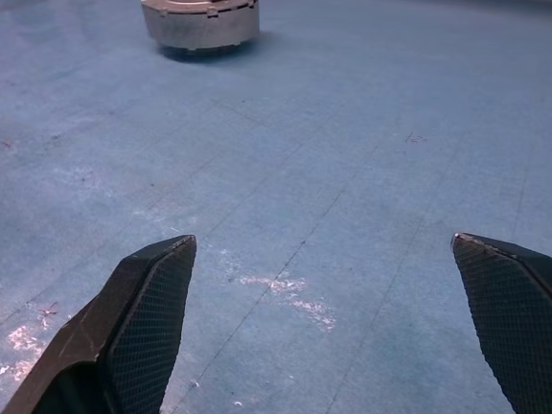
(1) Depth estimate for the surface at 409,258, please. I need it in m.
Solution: Around 0.162 m
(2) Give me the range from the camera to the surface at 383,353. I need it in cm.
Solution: Around 13.0 cm
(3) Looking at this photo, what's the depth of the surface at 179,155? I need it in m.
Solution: Around 0.224 m
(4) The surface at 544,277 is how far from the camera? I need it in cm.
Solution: Around 7.0 cm
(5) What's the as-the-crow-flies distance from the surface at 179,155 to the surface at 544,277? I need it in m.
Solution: Around 0.193 m
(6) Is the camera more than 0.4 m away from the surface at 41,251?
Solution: No
